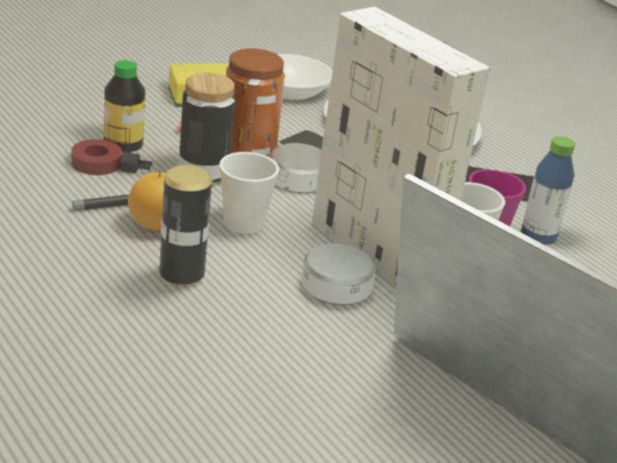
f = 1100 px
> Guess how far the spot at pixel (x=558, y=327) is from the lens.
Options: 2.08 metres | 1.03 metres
1.03 metres
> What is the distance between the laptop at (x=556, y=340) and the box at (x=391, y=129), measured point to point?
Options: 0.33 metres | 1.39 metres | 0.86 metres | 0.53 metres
0.33 metres
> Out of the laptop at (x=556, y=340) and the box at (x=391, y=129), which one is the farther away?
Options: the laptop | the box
the box
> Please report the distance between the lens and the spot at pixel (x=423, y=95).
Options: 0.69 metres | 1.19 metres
1.19 metres
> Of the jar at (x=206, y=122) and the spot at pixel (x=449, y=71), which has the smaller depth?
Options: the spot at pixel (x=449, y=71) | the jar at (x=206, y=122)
the spot at pixel (x=449, y=71)
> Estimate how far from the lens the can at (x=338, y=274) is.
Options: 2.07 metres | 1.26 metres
1.26 metres
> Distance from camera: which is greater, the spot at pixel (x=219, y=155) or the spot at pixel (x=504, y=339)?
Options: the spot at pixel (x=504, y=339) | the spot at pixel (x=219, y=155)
the spot at pixel (x=219, y=155)
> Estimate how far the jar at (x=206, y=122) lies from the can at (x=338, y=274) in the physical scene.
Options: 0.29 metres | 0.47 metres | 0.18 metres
0.29 metres
